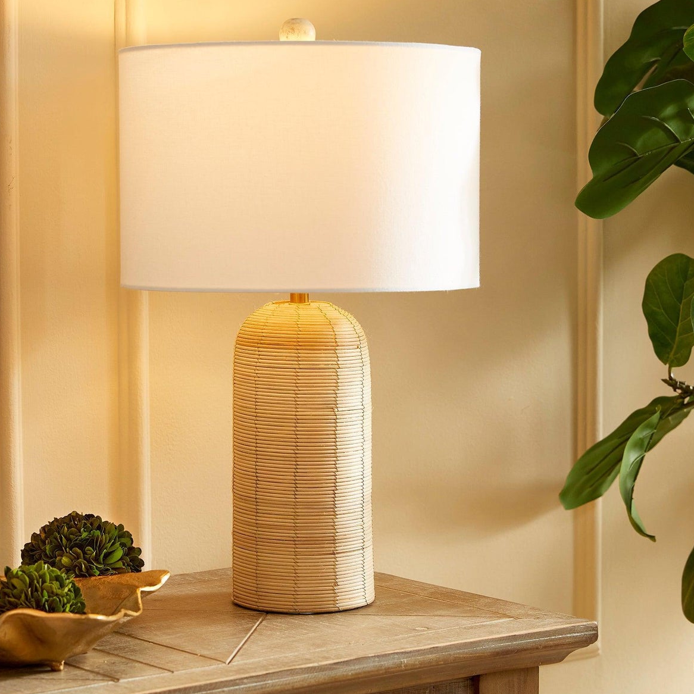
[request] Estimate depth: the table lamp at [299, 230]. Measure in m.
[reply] 1.681 metres
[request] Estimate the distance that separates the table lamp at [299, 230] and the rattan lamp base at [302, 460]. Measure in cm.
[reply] 24.2 centimetres
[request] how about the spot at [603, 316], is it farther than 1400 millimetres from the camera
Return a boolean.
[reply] True
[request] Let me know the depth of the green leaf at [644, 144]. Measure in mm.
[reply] 2042 millimetres
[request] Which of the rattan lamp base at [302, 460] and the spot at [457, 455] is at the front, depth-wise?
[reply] The rattan lamp base at [302, 460]
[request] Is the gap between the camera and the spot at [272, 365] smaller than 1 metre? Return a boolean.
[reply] False
